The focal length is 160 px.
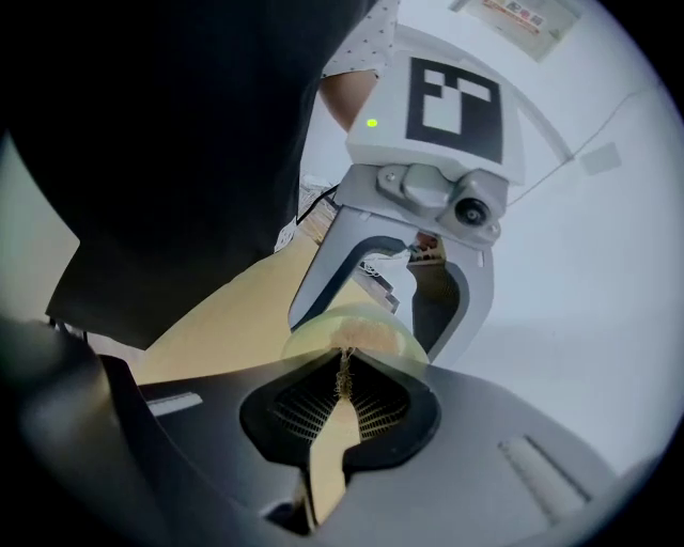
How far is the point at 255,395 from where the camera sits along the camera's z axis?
1.59 inches

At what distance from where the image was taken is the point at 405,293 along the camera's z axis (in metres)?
1.227

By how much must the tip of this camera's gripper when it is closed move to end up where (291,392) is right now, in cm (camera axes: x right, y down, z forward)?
(-1.2, -0.8, -5.8)

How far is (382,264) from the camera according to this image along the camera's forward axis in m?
1.265

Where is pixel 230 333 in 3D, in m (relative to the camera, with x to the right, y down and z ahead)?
(-0.170, 0.100, 0.207)

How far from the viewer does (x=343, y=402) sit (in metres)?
0.081

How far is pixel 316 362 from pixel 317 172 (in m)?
1.577

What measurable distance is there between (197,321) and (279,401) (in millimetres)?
252

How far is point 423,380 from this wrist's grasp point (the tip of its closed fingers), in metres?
0.070

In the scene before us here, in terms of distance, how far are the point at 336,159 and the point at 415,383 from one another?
1555 mm

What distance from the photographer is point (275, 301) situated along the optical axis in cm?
26.0

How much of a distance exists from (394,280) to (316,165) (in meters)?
1.221

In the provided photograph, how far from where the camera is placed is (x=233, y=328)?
0.212 m

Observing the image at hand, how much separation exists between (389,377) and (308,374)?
32mm

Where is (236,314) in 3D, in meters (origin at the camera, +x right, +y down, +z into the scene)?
(-0.166, 0.073, 0.223)

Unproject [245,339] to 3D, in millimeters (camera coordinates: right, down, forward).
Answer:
(-148, 108, 214)

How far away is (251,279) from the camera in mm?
259

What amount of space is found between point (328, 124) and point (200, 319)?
156.1cm

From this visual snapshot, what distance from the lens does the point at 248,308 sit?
23.6 cm

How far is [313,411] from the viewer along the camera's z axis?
0.062m
